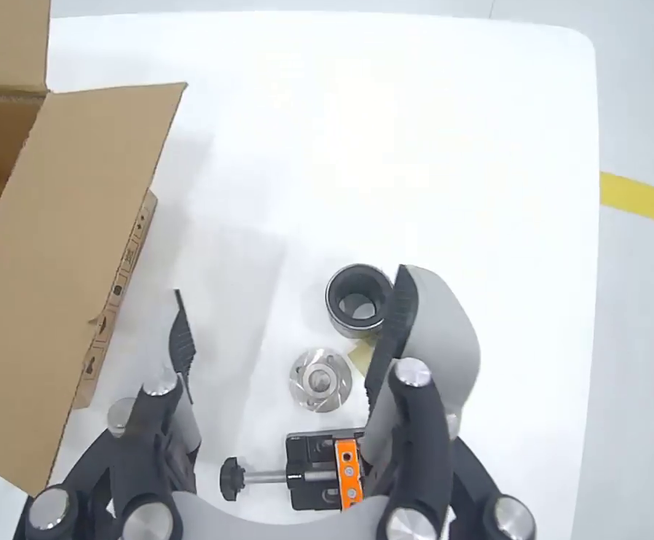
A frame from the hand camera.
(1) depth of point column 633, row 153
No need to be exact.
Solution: about 44 in
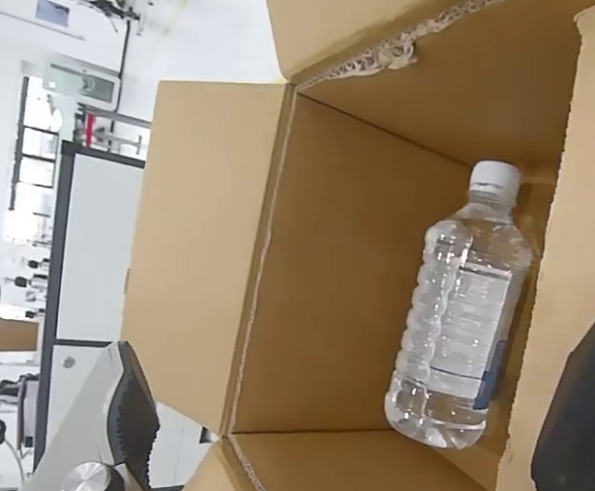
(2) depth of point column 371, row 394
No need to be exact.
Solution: about 14 in
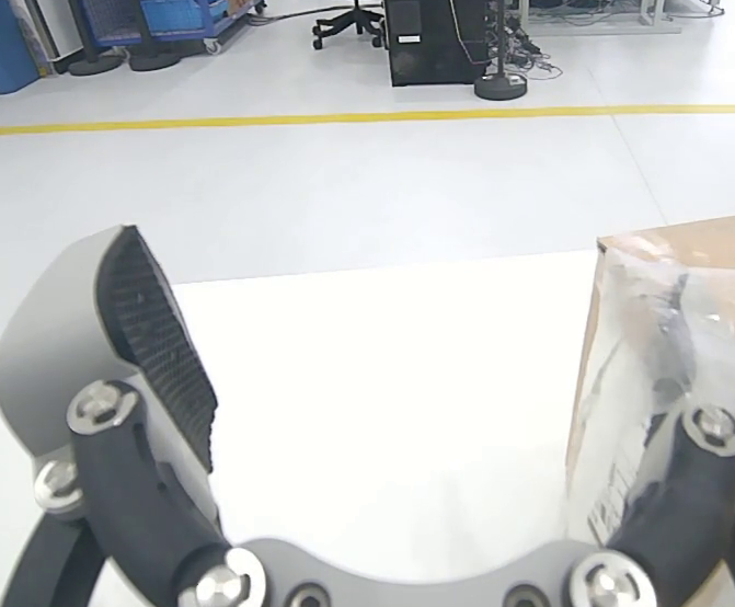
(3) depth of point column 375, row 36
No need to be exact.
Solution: about 126 in
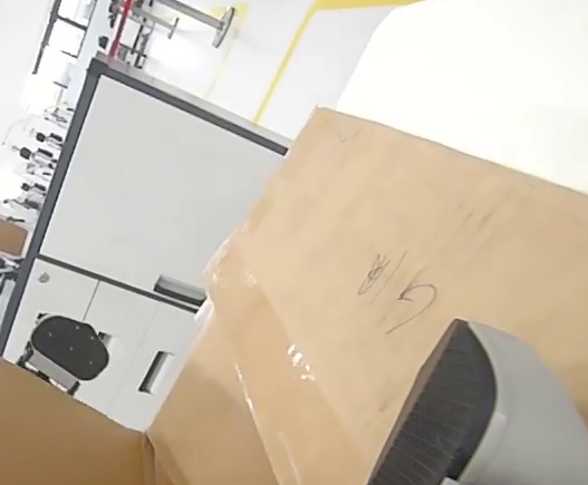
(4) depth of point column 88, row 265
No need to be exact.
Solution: about 38 in
